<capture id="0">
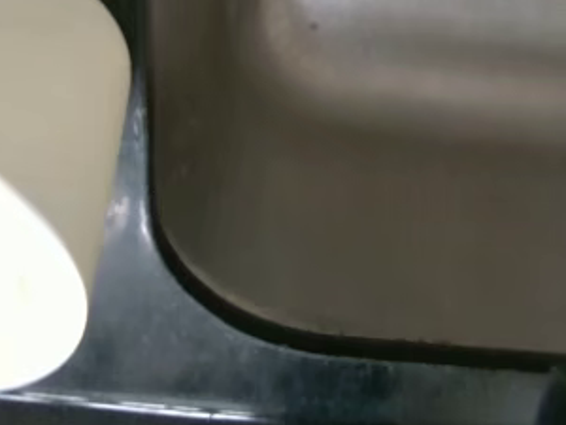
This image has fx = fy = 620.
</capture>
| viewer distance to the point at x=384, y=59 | 13.7 inches |
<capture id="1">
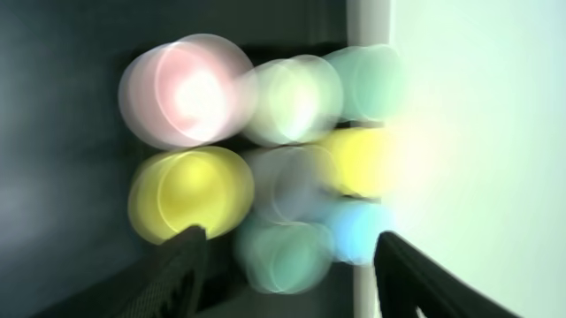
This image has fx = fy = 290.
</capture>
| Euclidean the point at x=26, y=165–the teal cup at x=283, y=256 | 9.9 inches |
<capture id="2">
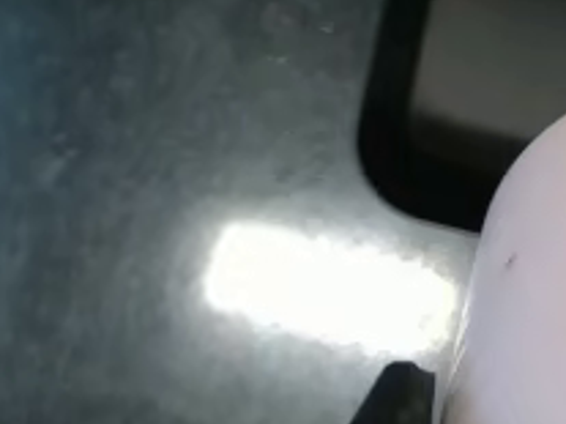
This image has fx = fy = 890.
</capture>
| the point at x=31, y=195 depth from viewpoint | 11.4 inches |
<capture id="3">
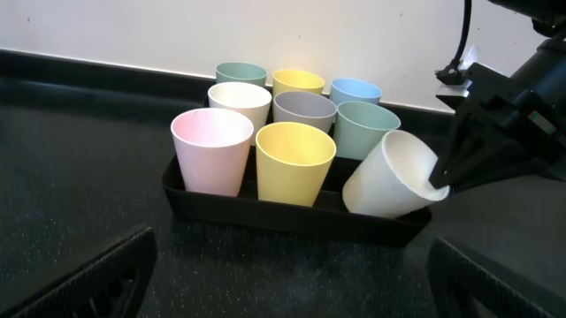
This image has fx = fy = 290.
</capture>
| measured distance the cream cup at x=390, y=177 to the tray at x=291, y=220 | 3.9 inches |
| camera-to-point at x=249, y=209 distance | 10.8 inches |
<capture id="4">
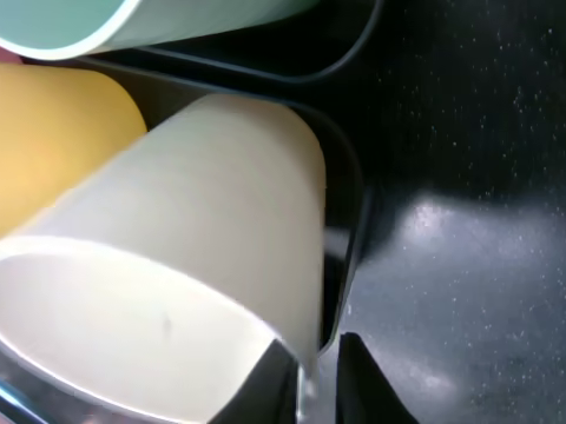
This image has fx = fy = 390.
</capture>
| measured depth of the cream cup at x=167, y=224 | 3.1 inches |
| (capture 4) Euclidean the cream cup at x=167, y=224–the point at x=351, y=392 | 1.9 inches |
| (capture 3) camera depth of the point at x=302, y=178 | 10.4 inches |
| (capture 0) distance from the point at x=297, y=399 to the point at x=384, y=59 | 7.5 inches |
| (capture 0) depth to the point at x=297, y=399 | 11.0 inches |
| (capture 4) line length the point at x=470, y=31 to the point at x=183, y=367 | 5.1 inches |
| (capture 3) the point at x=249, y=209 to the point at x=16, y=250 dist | 7.8 inches |
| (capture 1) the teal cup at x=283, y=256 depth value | 12.1 inches |
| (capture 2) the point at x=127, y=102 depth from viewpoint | 10.9 inches |
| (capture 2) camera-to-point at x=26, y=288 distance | 11.7 inches |
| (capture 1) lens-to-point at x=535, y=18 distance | 9.5 inches |
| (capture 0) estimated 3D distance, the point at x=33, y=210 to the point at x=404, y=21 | 11.1 inches |
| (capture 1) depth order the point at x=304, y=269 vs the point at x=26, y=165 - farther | the point at x=304, y=269 |
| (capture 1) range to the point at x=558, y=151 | 9.3 inches |
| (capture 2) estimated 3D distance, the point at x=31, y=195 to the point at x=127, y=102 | 1.7 inches |
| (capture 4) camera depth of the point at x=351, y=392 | 2.8 inches |
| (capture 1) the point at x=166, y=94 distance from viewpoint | 8.5 inches |
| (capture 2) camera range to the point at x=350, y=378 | 11.2 inches |
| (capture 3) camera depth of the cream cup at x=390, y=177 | 9.9 inches |
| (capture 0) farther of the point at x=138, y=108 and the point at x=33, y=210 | the point at x=138, y=108 |
